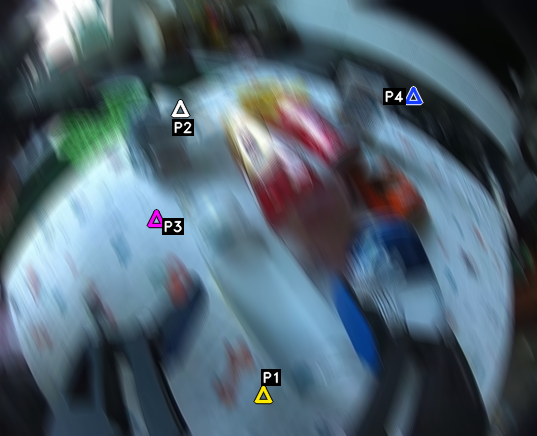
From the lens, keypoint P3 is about 7.3 inches away.
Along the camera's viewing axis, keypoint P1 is 4.6 inches out.
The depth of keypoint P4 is 23.6 inches.
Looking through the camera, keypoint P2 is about 7.6 inches away.
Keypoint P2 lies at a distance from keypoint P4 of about 37.9 inches.
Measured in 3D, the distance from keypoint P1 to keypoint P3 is 7.3 inches.
